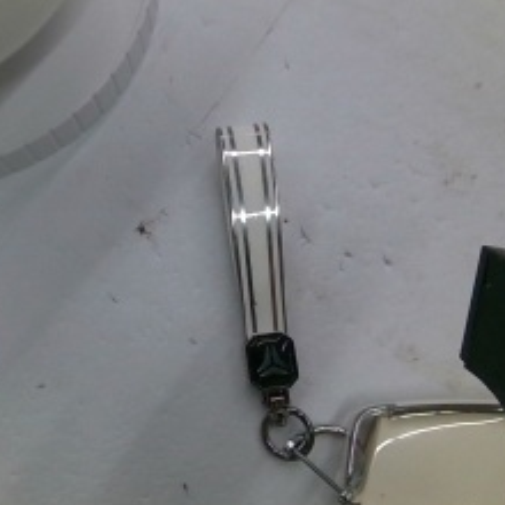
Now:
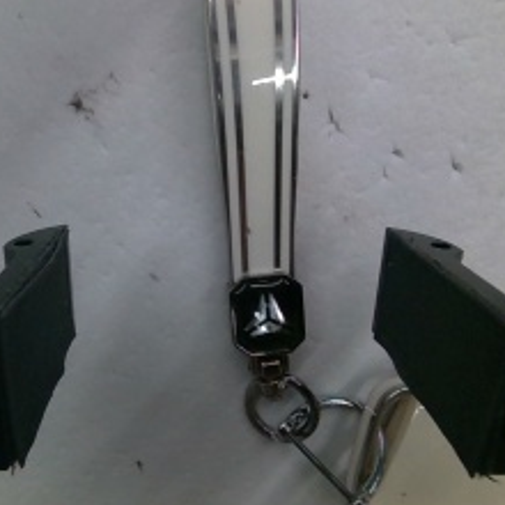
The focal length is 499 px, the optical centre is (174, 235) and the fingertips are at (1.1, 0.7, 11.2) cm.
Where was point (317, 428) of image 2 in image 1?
[314, 447]
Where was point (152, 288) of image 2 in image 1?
[192, 349]
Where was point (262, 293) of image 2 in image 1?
[267, 346]
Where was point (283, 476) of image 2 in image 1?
[294, 489]
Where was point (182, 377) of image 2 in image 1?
[215, 414]
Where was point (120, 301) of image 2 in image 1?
[170, 359]
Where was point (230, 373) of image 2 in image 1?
[250, 409]
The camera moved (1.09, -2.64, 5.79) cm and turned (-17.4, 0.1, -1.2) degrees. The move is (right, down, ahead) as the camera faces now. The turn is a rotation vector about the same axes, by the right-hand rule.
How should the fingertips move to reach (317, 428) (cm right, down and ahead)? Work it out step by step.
Match in image 1: (314, 447)
Lens distortion: small
With the camera's turn undone = (314, 447) rotated by (17.4, -0.1, 1.2) degrees = (300, 287)
Disparity in y = 287 - 428 = -141 px
Pixels from centre = 287 - 235 = 52 px
Depth = (focal length * move down - pixels from centre * move ahead) / disparity = (499 * (-2.64) - 52 * 5.79) / (-141) = (-1317.36 - 301.08) / (-141) = -1618.44 / (-141) = 11.5 cm
Right of the camera = (x - centre x) * depth / focal length = (317 - 174) * 11.5 / 499 = 3.3 cm
Down from the camera = (y - centre y) * depth / focal length = (428 - 235) * 11.5 / 499 = 4.4 cm
Offset = (right, down, depth) - fingertips = (3.3, 4.4, 11.5) - (1.1, 0.7, 11.2) = (2.2, 3.7, 0.3) cm
Is that point where the fingertips would close? no
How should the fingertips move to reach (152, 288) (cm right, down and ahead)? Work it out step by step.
Match in image 1: (192, 349)
Lens distortion: small
With the camera's turn undone = (192, 349) rotated by (17.4, -0.1, 1.2) degrees = (190, 196)
Disparity in y = 196 - 288 = -92 px
Pixels from centre = 196 - 235 = -39 px
Depth = (focal length * move down - pixels from centre * move ahead) / disparity = (499 * (-2.64) - (-39) * 5.79) / (-92) = (-1317.36 - (-225.81)) / (-92) = -1091.55 / (-92) = 11.9 cm
Right of the camera = (x - centre x) * depth / focal length = (152 - 174) * 11.9 / 499 = -0.5 cm
Down from the camera = (y - centre y) * depth / focal length = (288 - 235) * 11.9 / 499 = 1.3 cm
Offset = (right, down, depth) - fingertips = (-0.5, 1.3, 11.9) - (1.1, 0.7, 11.2) = (-1.6, 0.6, 0.7) cm
Is that point where the fingertips would close? yes
